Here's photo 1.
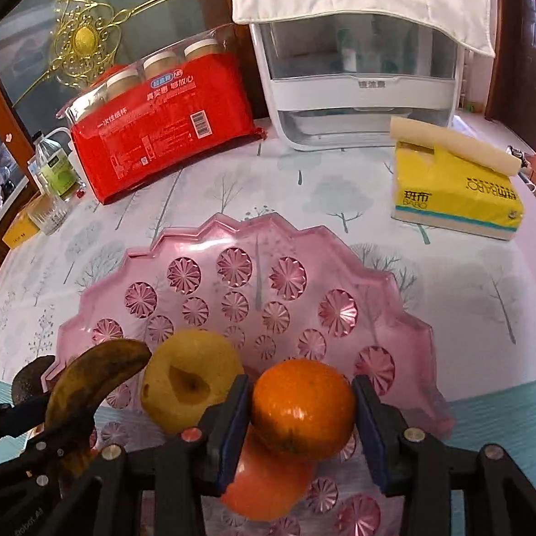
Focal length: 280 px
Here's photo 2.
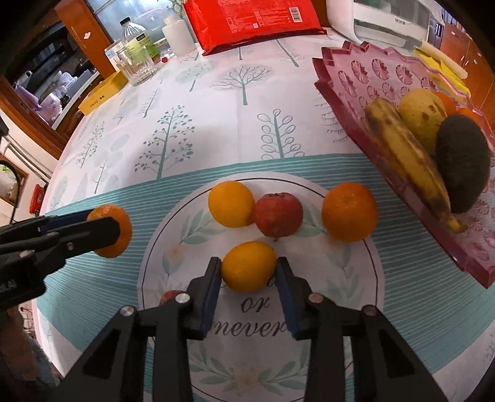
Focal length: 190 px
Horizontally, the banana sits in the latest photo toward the right.
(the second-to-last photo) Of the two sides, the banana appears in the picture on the left.
